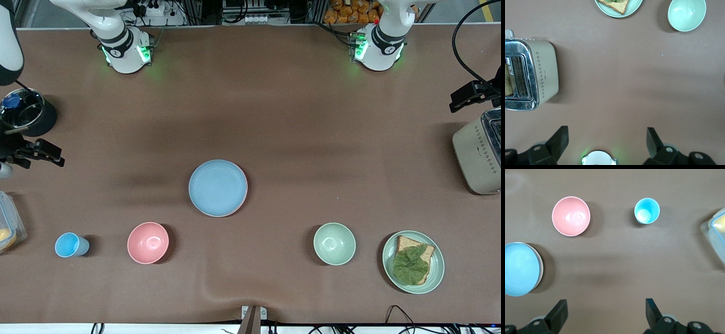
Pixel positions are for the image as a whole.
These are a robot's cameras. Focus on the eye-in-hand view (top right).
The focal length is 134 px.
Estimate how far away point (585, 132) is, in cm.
69.1
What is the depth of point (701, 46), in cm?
56.1
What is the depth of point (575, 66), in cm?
60.3
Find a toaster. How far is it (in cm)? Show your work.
Position in the image: (545, 72)
Opposite edges: (531, 39), (531, 110)
Size in the image = 110 - 39 = 71 px
Real size ≈ 25.2 cm
Distance from the camera = focal length · real size / size in the image = 134 · 25.2 / 71 = 47.6 cm
